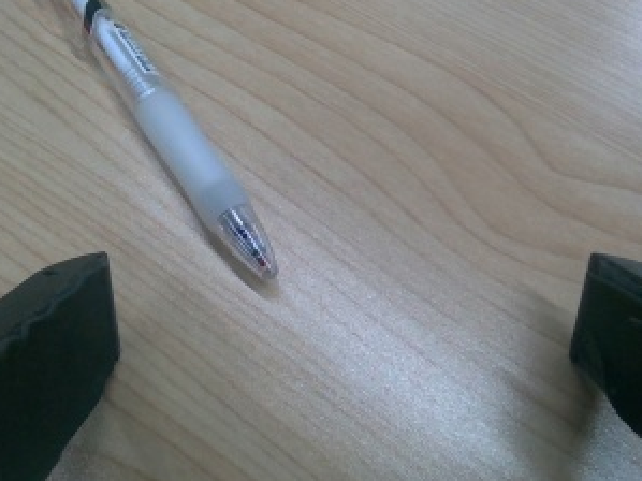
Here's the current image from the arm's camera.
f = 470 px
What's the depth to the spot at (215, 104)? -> I'd say 12.5 cm.
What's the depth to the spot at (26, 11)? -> I'd say 13.9 cm.
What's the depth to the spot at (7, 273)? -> I'd say 10.2 cm.
